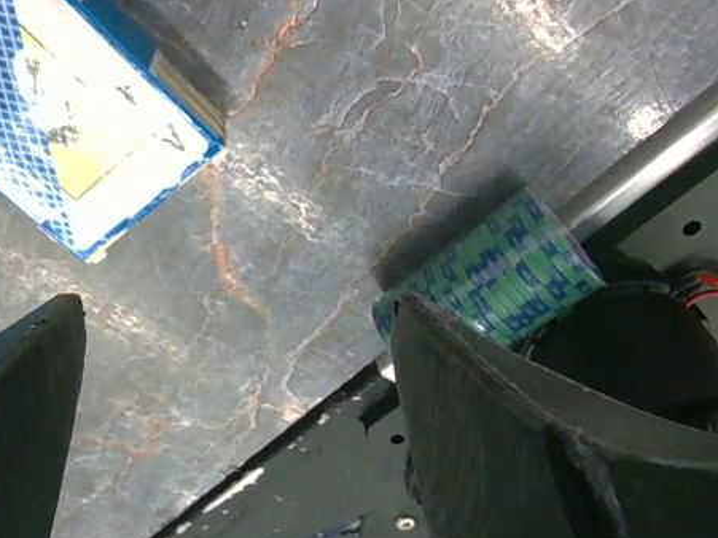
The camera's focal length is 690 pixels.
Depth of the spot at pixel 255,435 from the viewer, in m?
0.310 m.
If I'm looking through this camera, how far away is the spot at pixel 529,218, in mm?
228 mm.
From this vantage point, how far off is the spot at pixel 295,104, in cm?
21.9 cm.
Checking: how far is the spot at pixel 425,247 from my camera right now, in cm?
26.0 cm.
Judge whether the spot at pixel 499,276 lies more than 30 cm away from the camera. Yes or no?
No.
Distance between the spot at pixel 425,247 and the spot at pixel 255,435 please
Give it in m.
0.120 m.
